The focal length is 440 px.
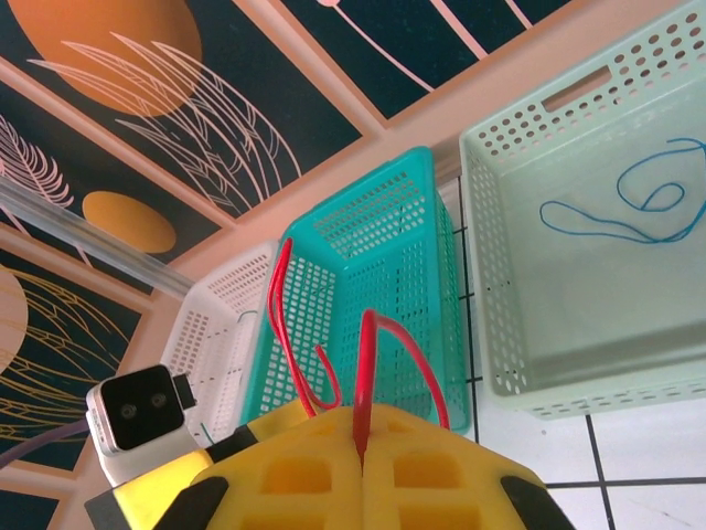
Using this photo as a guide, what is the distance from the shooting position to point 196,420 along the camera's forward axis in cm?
72.3

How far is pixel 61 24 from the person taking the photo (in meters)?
0.53

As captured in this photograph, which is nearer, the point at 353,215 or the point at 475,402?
the point at 475,402

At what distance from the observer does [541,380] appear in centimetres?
38.6

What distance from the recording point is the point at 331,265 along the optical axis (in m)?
0.66

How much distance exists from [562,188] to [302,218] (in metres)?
0.34

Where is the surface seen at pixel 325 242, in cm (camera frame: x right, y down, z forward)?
(-4.0, -4.0, 64.8)

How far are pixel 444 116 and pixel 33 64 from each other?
21.82 inches

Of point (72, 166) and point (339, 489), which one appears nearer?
point (339, 489)

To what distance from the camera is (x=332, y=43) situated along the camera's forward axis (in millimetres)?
516

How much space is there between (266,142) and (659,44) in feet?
1.58

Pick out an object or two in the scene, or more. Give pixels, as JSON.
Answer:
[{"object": "blue cable", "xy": [645, 207]}]

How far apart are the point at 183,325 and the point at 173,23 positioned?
1.549ft

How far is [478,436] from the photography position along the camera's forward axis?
1.325ft

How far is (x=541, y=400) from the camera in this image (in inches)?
11.93

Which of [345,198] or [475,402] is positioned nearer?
[475,402]

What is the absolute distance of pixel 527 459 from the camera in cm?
36.4

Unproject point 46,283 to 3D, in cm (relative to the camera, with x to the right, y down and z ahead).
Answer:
(-56.2, 2.5, 79.3)
